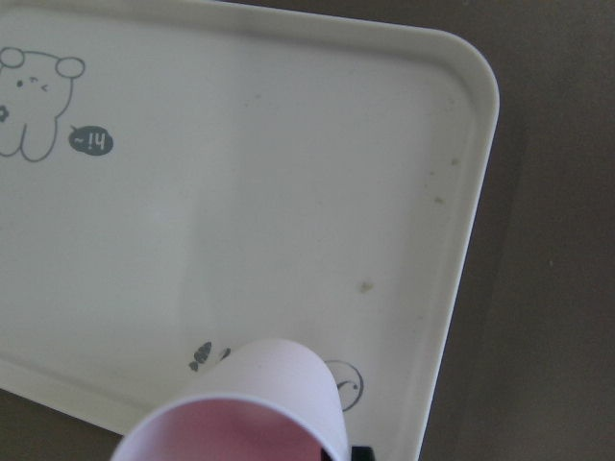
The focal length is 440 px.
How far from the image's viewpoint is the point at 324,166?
218 mm

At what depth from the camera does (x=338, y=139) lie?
0.712ft

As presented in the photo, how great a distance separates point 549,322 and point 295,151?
0.461 feet

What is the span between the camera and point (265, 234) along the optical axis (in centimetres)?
22.3

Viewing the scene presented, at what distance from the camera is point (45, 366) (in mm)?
246

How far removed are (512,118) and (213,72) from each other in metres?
0.149

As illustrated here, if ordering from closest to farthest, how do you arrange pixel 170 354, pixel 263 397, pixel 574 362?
pixel 263 397 → pixel 574 362 → pixel 170 354

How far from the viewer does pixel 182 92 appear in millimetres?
235

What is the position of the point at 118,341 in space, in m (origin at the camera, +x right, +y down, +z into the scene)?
(-0.101, 0.060, 0.237)

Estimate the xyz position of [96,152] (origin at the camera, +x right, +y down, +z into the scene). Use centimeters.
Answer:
(-11.7, -4.2, 24.4)

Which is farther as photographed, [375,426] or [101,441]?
[101,441]

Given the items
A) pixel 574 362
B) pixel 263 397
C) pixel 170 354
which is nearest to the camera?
pixel 263 397

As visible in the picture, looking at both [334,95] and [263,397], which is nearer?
[263,397]

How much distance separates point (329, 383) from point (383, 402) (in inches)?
1.19

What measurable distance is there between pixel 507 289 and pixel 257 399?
122mm

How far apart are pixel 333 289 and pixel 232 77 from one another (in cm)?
12.0

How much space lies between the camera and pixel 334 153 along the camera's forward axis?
21.7 cm

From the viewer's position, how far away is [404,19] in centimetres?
21.4

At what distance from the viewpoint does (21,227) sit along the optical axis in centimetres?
25.2

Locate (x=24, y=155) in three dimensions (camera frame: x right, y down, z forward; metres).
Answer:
(-0.163, -0.042, 0.254)

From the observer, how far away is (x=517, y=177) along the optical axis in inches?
7.91

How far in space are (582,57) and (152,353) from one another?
25.1cm

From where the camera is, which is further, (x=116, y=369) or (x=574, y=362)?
(x=116, y=369)
